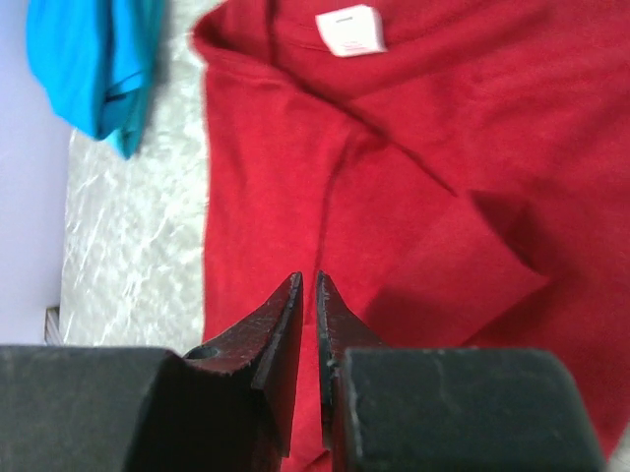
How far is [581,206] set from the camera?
0.403 feet

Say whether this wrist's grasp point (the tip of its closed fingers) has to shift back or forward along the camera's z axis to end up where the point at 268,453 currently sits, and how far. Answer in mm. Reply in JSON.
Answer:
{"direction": "back", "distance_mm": 80}

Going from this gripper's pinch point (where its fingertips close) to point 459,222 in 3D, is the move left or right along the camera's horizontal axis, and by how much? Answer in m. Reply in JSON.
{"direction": "right", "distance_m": 0.048}

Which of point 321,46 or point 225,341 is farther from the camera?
point 321,46

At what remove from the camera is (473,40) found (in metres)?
0.143

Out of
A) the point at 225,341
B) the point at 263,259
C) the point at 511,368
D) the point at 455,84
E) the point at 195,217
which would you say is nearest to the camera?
the point at 511,368

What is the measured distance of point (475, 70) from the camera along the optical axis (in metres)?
0.143

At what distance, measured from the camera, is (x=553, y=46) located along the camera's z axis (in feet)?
0.407

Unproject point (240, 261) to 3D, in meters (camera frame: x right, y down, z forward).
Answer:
(-0.053, 0.017, 0.250)

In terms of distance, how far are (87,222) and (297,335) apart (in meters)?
0.482

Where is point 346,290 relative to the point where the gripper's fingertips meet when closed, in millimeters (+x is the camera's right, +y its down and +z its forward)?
(17, 10, 44)

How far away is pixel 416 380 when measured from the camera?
1.27 inches

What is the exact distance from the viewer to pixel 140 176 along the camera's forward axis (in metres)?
0.364

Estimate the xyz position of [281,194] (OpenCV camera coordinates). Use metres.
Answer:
(-0.023, -0.022, 0.217)

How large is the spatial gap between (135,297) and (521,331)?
375 millimetres

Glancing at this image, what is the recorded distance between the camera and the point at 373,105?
0.578 ft

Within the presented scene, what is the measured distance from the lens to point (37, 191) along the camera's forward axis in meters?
0.553

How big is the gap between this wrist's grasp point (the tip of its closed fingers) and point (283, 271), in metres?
0.077

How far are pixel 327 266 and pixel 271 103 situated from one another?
0.298 feet

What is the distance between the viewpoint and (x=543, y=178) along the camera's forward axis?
0.423 ft

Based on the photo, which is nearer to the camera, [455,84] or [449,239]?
[449,239]

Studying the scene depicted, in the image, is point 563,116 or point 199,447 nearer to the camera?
point 199,447

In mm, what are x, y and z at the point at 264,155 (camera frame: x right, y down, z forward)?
(-34, -45, 224)

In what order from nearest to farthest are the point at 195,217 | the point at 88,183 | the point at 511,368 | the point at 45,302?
the point at 511,368
the point at 195,217
the point at 88,183
the point at 45,302

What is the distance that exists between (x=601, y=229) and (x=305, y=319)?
0.316ft

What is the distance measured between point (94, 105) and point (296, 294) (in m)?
0.283
